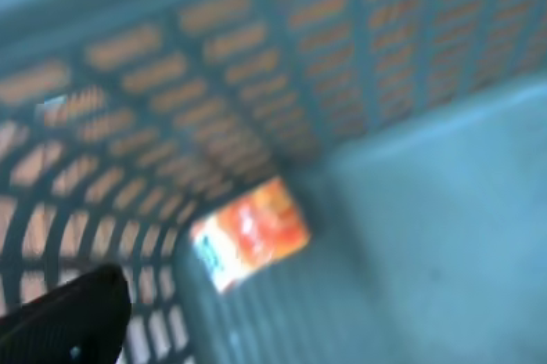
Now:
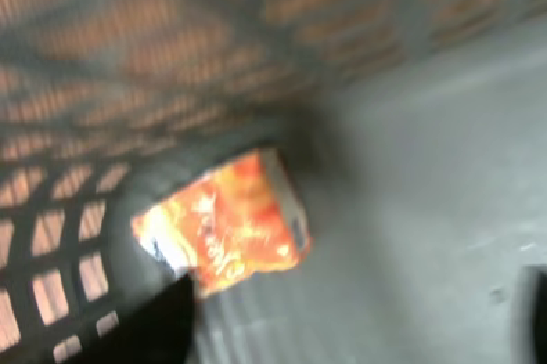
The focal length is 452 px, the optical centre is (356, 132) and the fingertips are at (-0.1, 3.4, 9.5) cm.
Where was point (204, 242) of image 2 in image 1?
[243, 236]
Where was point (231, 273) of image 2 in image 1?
[261, 254]
